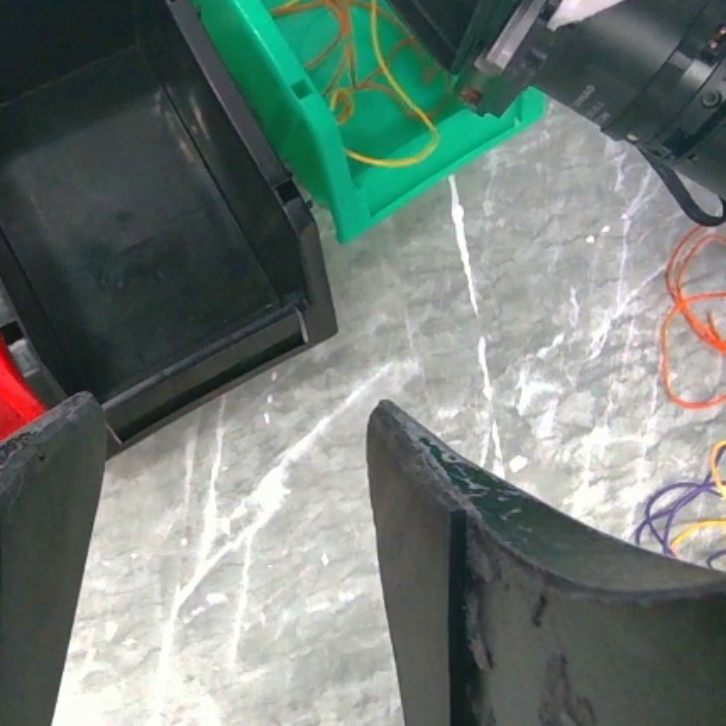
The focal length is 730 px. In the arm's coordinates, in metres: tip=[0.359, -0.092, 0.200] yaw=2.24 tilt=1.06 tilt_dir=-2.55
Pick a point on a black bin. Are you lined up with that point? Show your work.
Black bin: at (124, 209)
Spot straight below the gripper: (193, 429)
Offset right in the image ≈ -0.036 m
Offset up in the image ≈ 0.103 m
Image right, in the arm's axes = (cos(yaw), sin(yaw)) = (cos(2.24), sin(2.24)) = (-0.620, 0.784)
Image up, in the arm's axes = (-sin(yaw), cos(yaw)) = (-0.784, -0.620)
Move = offset right × image right + offset up × image up = -0.036 × (-0.620, 0.784) + 0.103 × (-0.784, -0.620) = (-0.058, -0.092) m
New position = tip + move = (0.359, -0.092) + (-0.058, -0.092) = (0.301, -0.184) m
Length of the move = √((-0.058)² + (-0.092)²) = 0.109 m
Lined up (within 0.02 m)? 0.109 ≥ 0.02, so no
